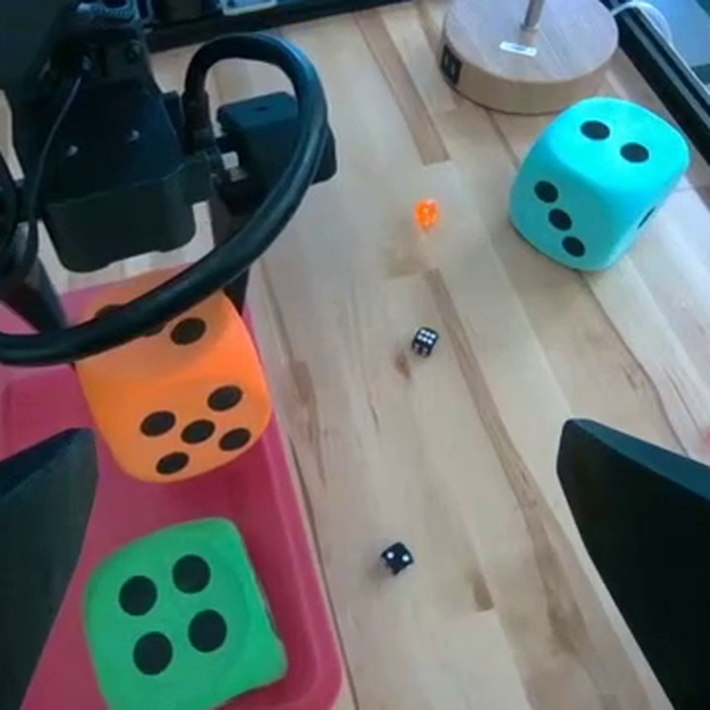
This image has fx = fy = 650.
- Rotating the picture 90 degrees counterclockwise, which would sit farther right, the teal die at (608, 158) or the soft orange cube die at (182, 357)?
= the soft orange cube die
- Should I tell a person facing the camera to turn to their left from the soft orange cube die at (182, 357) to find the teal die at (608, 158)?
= yes
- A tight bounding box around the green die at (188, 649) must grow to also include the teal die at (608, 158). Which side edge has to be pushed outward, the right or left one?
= right
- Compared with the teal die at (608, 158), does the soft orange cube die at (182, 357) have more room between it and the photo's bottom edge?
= no
